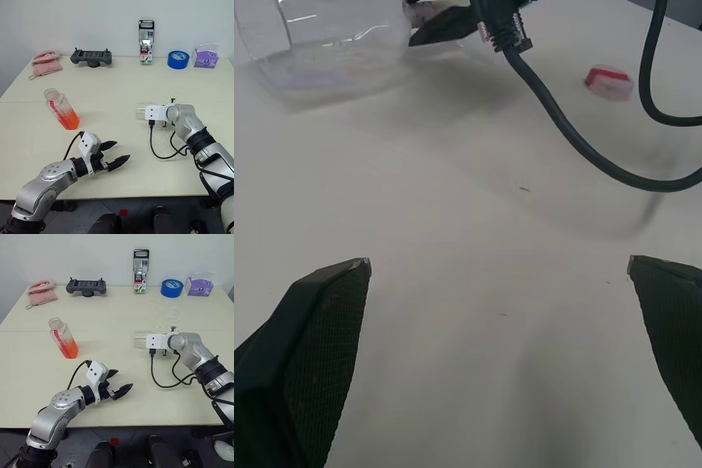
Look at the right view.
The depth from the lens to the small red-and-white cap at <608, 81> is 30.2 centimetres.
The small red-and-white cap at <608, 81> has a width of 3.9 centimetres.
